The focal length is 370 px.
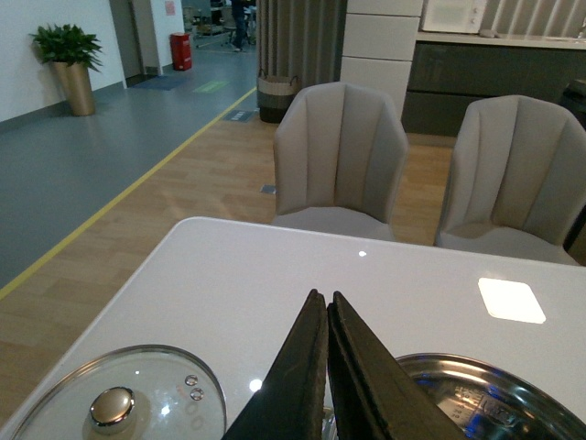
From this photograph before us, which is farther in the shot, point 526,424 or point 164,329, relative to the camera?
point 164,329

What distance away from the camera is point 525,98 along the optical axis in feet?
3.994

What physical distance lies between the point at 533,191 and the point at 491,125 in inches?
11.74

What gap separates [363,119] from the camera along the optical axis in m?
1.328

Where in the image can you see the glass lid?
(120, 407)

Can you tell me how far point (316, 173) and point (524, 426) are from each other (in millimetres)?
1186

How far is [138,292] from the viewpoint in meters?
0.641

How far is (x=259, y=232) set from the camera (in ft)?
2.658

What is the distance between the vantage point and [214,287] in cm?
66.0

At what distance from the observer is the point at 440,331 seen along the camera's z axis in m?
0.587

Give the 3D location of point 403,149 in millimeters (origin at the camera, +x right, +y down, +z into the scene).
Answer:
(377, -256, 1237)

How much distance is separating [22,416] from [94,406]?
128 mm

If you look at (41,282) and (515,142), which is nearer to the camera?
(515,142)

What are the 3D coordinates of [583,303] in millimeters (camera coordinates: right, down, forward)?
(515, 138, 640)

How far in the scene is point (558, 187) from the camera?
1235 mm

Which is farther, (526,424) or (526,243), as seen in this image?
(526,243)

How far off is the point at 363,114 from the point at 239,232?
0.763m

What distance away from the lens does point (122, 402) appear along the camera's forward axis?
1.287 ft
